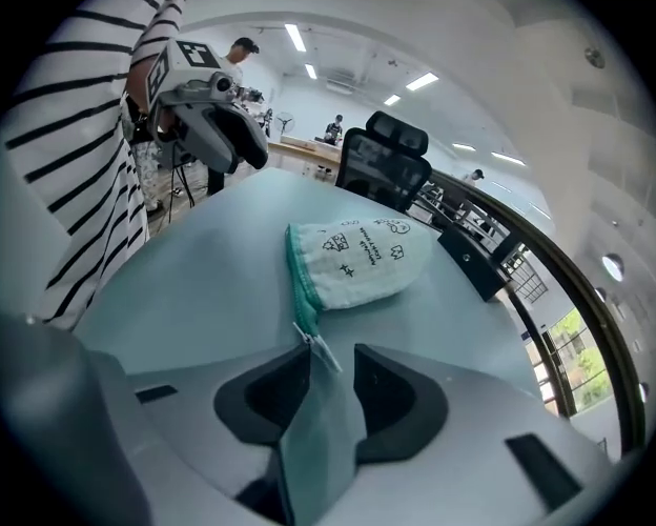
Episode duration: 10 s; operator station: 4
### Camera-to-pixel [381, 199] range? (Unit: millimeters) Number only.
886

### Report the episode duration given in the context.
The episode duration is 10 s.

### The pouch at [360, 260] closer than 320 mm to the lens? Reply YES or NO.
YES

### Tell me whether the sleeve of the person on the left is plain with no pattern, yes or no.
No, the sleeve has dark stripes on a white background.

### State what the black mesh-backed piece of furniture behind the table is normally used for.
It is a chair, normally used for sitting on.

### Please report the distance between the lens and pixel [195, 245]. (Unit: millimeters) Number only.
163

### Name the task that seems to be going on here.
Handling a zippered pouch with grippers.

